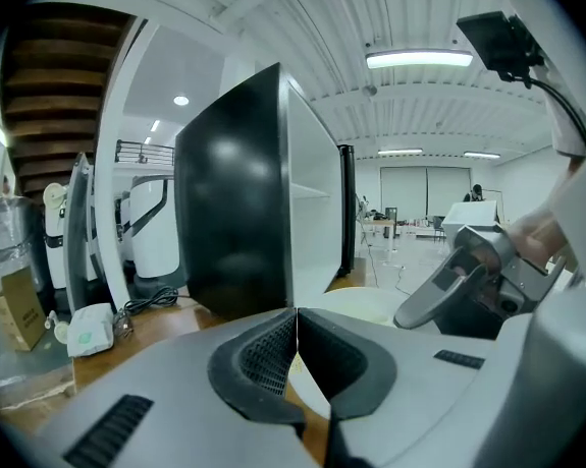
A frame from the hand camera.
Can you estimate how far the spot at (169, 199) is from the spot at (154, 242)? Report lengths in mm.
410 mm
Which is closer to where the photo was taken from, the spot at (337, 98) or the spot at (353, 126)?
the spot at (337, 98)
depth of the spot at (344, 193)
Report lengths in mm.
753 mm
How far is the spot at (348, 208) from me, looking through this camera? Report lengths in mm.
756 mm
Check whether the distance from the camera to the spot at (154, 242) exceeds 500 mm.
yes
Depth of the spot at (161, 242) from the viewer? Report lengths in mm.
1156 mm
